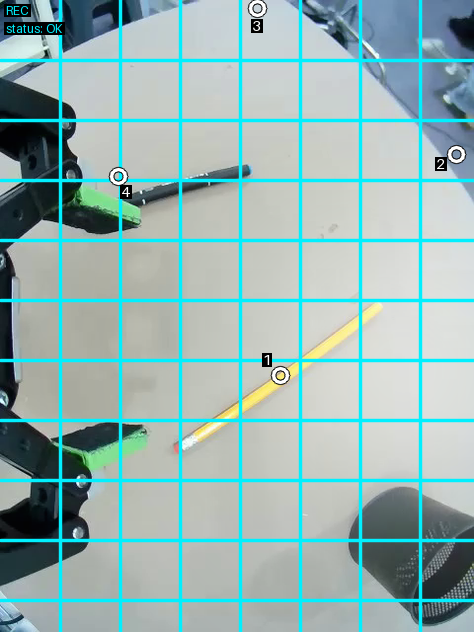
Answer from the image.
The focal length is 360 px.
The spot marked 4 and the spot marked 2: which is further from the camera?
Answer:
spot marked 2
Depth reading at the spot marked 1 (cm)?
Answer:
24.8
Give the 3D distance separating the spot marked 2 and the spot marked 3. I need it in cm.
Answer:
166.4
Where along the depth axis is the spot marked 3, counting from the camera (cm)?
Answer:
31.2
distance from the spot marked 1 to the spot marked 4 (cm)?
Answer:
19.9
